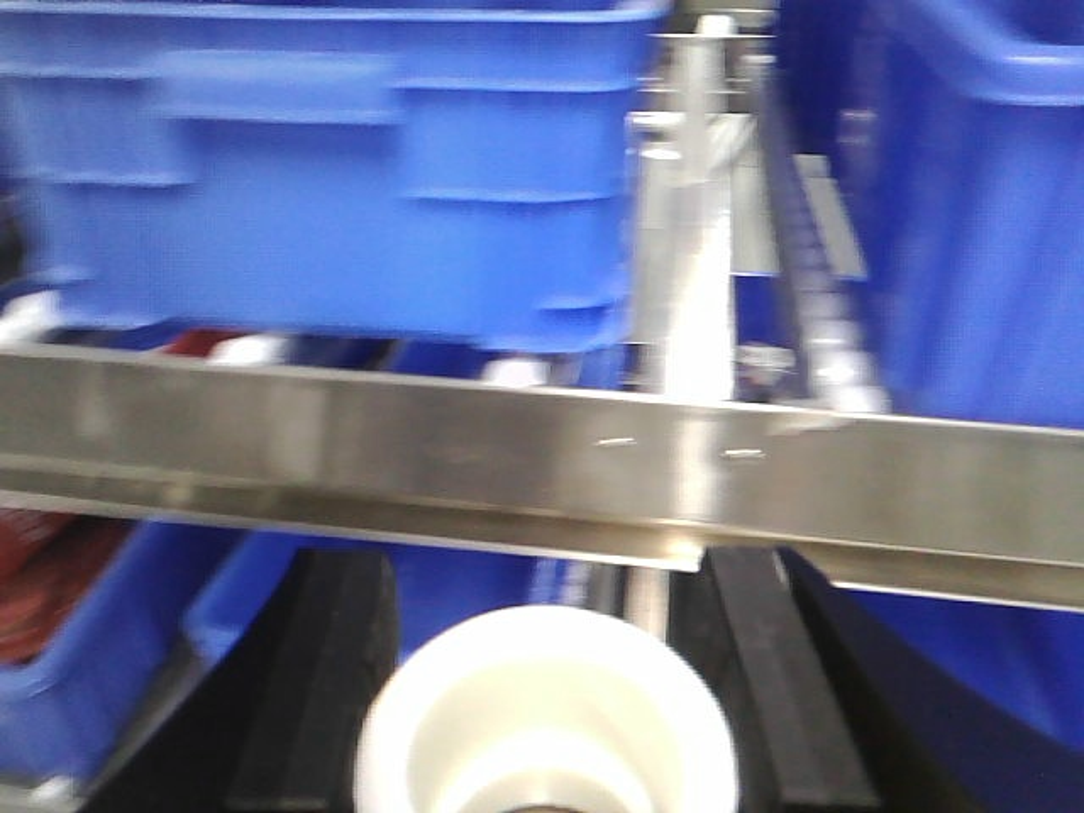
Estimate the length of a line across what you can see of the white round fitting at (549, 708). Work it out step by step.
Actual size ~ 3.9 cm
Endpoints: (371, 708), (720, 708)
Size in pixels = 720 - 371 = 349 px
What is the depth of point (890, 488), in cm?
38.1
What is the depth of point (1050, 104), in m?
0.289
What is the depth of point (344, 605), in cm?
10.1
